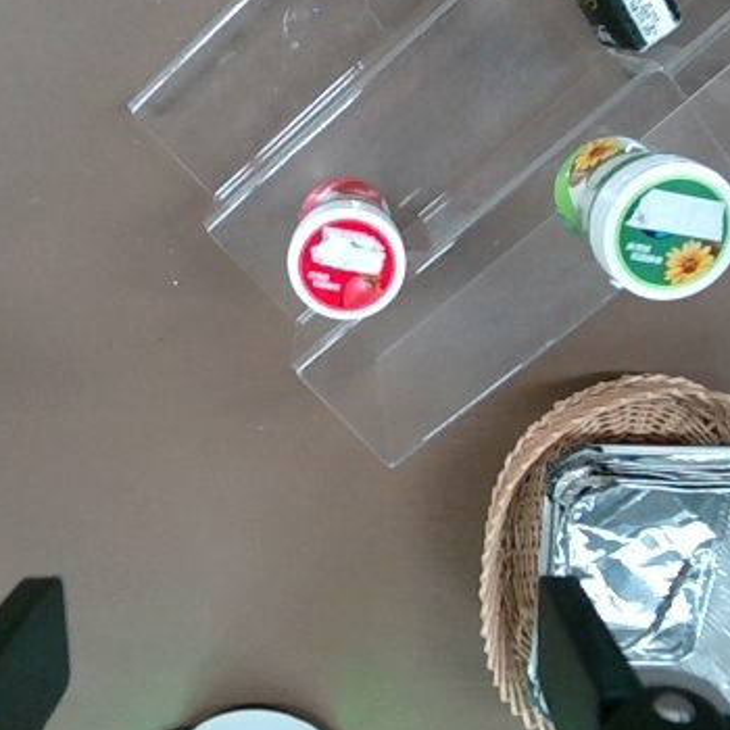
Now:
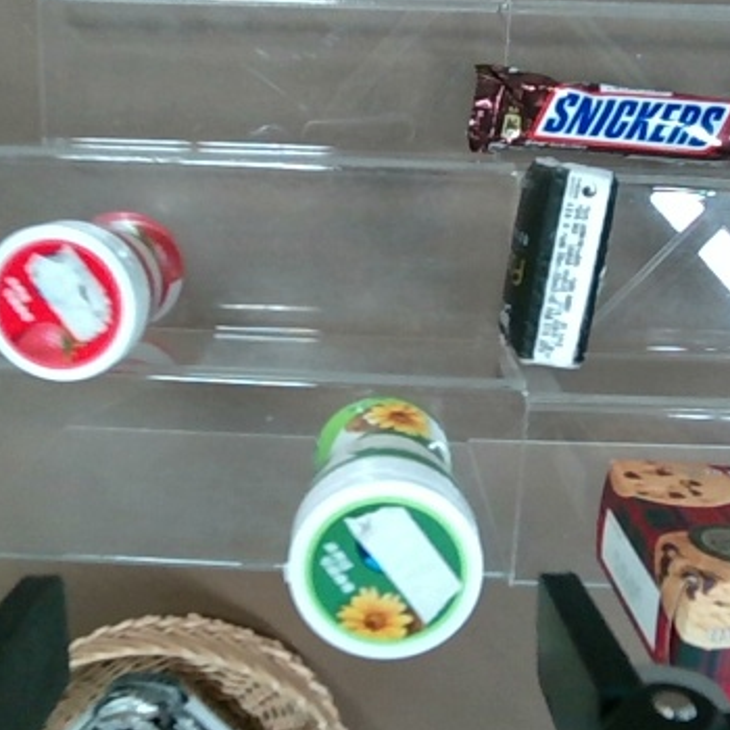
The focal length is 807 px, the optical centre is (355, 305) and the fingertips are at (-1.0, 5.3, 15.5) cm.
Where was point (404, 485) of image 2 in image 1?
[640, 178]
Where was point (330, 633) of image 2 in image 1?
[670, 293]
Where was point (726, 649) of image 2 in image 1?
out of view
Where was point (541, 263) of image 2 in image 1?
out of view
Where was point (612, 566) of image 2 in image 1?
out of view
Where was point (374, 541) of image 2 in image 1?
[652, 221]
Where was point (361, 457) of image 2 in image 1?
[600, 188]
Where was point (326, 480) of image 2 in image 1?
[593, 217]
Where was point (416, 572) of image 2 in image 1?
[690, 218]
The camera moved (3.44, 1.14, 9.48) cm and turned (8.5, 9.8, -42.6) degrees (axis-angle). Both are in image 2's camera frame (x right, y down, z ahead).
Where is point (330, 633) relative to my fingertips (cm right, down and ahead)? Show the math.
In image 1: (670, 293)
Lens distortion: small
Without the rotation = (670, 293) rotated by (-8.5, -9.8, 42.6) degrees = (423, 566)
Parallax in x = 423 - 330 = 93 px
Pixels from centre = 423 - 355 = 68 px
Depth = (focal length * move right - pixels from centre * move ahead) / parallax = (807 * 3.44 - 68 * 9.48) / 93 = (2776.08 - 644.64) / 93 = 2131.44 / 93 = 22.9 cm
Right of the camera = (x - centre x) * depth / focal length = (330 - 355) * 22.9 / 807 = -0.7 cm
Down from the camera = (y - centre y) * depth / focal length = (633 - 305) * 22.9 / 807 = 9.3 cm
Offset = (right, down, depth) - fingertips = (-0.7, 9.3, 22.9) - (-1.0, 5.3, 15.5) = (0.3, 4.0, 7.4) cm
Would the fingertips close on that exact spot? no
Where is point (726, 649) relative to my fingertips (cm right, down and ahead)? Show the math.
In image 1: out of view, so can't triangulate
Depth ≈ 22.2 cm
Right of the camera ≈ 10.3 cm
Down from the camera ≈ 9.6 cm
Offset = (right, down, depth) - fingertips = (10.3, 9.6, 22.2) - (-1.0, 5.3, 15.5) = (11.3, 4.3, 6.7) cm
Would the fingertips close on that exact spot? no
